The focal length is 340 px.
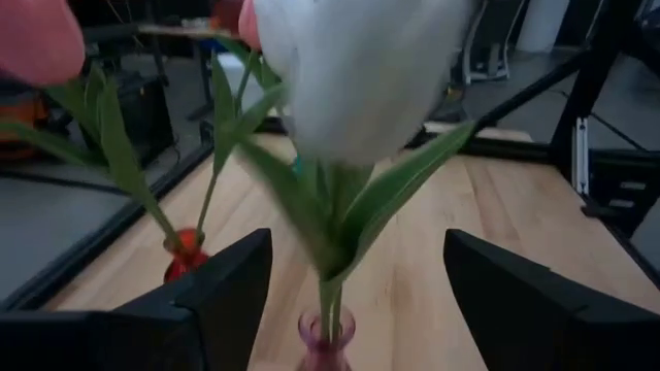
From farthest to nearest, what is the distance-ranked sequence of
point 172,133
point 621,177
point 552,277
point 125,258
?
point 172,133 > point 621,177 > point 125,258 > point 552,277

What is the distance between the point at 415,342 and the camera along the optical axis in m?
0.353

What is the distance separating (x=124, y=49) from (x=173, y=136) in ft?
4.849

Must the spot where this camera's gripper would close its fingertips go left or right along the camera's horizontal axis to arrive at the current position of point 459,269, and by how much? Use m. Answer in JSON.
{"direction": "right", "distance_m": 0.027}

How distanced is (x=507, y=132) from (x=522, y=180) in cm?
24.0

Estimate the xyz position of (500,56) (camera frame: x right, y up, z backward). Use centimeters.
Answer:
(148.0, 116.4, -290.9)

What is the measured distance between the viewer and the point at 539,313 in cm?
6.6

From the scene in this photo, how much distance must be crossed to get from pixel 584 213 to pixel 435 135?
332 mm

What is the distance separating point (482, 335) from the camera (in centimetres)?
8.6

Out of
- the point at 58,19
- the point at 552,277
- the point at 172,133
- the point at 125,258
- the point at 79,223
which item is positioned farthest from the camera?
the point at 172,133

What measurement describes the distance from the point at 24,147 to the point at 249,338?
9.688 feet

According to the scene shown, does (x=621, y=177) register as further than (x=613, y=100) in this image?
No

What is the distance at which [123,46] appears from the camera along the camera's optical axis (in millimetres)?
3313

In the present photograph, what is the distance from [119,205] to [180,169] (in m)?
1.598

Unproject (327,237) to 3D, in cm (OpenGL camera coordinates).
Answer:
(-0.2, -1.7, -11.4)

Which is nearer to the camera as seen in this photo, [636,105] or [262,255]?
[262,255]

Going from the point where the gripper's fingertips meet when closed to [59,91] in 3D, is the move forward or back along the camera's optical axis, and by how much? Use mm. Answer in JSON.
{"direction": "forward", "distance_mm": 52}

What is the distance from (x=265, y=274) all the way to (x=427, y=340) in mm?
320

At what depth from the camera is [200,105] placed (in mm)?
3278

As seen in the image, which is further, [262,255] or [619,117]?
[619,117]

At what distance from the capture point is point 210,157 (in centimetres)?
70.3

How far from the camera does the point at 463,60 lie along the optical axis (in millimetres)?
2916

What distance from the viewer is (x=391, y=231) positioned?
1.679 ft

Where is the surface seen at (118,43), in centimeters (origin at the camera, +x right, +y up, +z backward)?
(-211.2, 143.0, -326.0)

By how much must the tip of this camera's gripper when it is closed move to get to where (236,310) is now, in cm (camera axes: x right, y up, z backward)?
(-3.2, -0.8, 3.5)

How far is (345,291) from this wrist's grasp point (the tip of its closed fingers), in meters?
0.318

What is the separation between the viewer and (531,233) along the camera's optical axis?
0.520 metres
